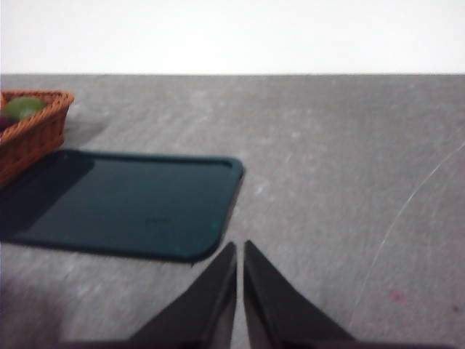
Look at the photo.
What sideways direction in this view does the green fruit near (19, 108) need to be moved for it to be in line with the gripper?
right
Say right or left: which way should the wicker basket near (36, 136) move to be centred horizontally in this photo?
right
